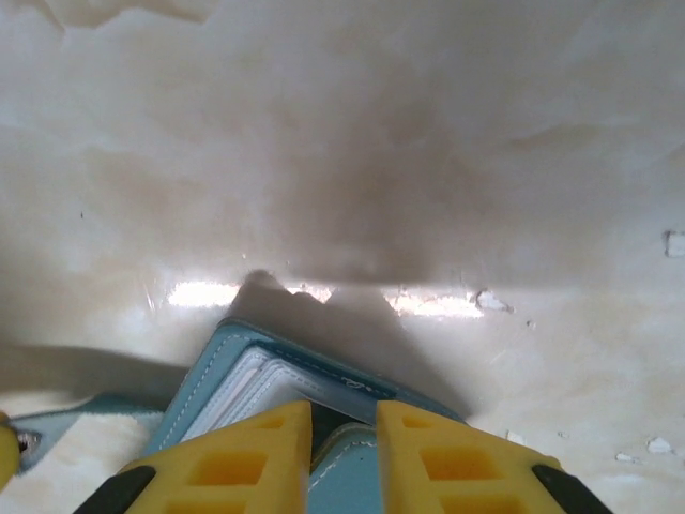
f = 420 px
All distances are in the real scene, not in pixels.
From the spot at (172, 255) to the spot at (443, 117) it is 8 cm.
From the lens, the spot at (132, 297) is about 13 cm away.
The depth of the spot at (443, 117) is 10 cm.
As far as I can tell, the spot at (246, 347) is 11 cm from the camera.
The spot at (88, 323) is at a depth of 13 cm.
